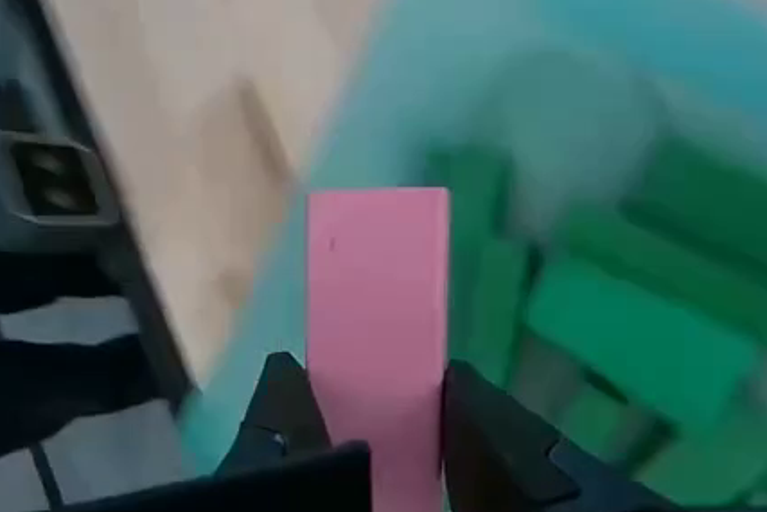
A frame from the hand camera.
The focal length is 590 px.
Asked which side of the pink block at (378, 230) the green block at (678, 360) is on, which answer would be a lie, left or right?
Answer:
left
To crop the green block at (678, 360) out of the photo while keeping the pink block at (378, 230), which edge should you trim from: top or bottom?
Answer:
bottom
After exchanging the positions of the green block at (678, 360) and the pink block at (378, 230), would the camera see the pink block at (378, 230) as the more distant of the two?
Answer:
yes
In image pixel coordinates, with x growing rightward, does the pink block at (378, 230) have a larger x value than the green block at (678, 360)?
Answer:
no
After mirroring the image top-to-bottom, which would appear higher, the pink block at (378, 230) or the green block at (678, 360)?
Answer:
the green block
